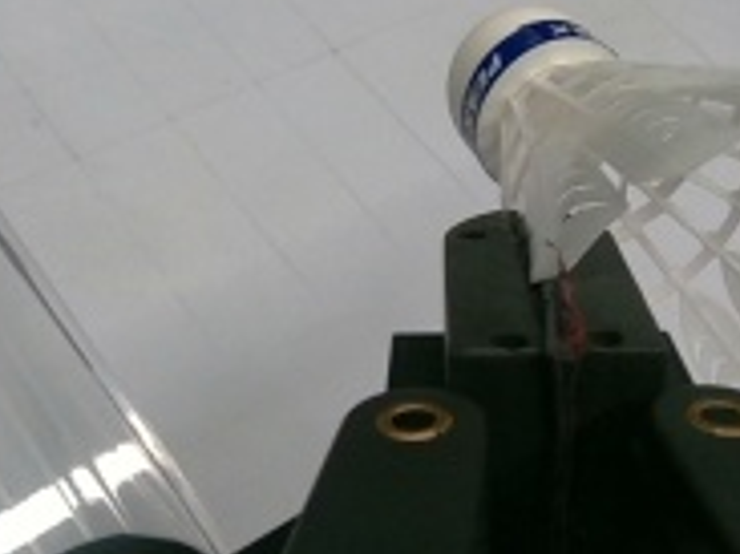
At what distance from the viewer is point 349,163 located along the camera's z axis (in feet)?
0.90

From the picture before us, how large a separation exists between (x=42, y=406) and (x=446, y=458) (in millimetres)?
172

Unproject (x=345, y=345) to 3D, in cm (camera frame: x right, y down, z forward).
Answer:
(-0.6, 1.9, 23.8)

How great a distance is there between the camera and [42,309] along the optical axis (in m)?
0.23

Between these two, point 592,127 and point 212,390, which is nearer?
point 592,127

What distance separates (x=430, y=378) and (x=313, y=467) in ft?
0.44

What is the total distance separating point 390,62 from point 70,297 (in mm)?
129

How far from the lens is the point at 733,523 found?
6.1 centimetres

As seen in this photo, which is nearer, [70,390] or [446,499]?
[446,499]

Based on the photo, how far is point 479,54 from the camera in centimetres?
12.2

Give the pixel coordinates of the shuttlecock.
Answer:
[717, 192]

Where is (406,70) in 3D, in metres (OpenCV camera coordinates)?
(0.013, -0.068, 0.297)

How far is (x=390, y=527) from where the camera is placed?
6.4 cm

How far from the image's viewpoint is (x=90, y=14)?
0.964ft

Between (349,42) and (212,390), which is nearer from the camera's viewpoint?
(212,390)

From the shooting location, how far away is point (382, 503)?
0.07 meters

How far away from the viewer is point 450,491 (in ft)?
0.22

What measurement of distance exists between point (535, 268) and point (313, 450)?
133 millimetres
